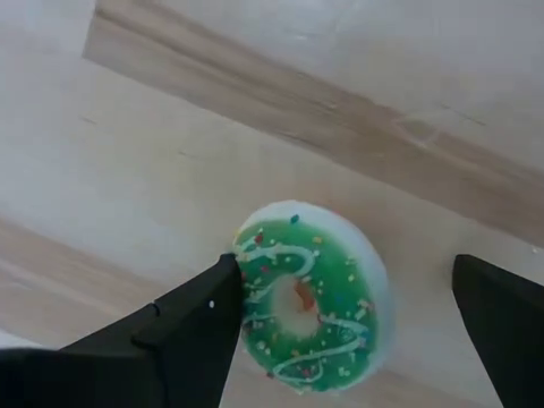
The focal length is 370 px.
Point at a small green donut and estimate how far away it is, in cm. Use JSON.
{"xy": [317, 300], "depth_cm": 8.6}
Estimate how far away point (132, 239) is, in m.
0.097
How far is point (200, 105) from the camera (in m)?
0.090
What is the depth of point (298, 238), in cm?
8.4
